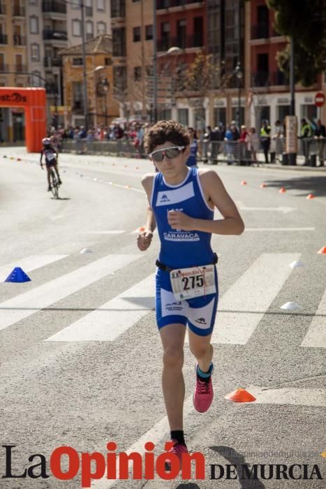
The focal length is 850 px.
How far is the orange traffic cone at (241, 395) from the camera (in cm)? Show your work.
Opposite edges: (225, 397), (256, 398)
Physical span ≈ 19.9 cm
Span in the image = √((256 − 225)² + (398 − 397)²) = 31 px
Distance = focal length × physical span ÷ span in the image = 850 × 19.9 ÷ 31 = 545.6 cm
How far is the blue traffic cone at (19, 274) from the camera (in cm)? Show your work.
Opposite edges: (5, 279), (31, 279)
Physical span ≈ 31.3 cm
Span in the image = 31 − 5 = 26 px
Distance = focal length × physical span ÷ span in the image = 850 × 31.3 ÷ 26 = 1023.3 cm
